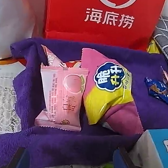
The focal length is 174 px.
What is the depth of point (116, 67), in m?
0.190
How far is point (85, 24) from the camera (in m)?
0.289
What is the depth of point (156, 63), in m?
0.339
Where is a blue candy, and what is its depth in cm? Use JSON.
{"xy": [157, 90], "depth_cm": 27.8}
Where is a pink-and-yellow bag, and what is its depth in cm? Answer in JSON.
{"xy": [110, 91], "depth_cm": 18.5}
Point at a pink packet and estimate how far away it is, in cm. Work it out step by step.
Position in the image: (62, 98)
Edge pixels: (44, 95), (81, 99)
Apparent size = sqrt((81 - 44)^2 + (99 - 95)^2) = 37 px
Actual size ≈ 4.3 cm
Distance = focal length * actual size / apparent size = 174 * 4.3 / 37 = 20.2 cm
